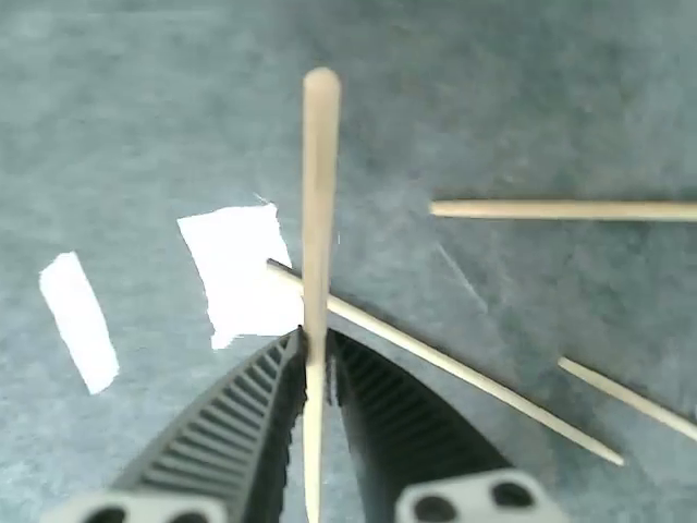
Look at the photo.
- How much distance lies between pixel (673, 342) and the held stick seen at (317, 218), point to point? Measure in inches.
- 7.1 in
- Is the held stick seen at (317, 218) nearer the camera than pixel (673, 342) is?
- Yes
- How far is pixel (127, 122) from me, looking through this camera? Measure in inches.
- 6.6 in
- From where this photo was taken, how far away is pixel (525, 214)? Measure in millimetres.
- 184 mm
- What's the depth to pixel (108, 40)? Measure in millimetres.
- 158 mm
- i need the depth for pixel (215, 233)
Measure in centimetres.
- 18.6 cm
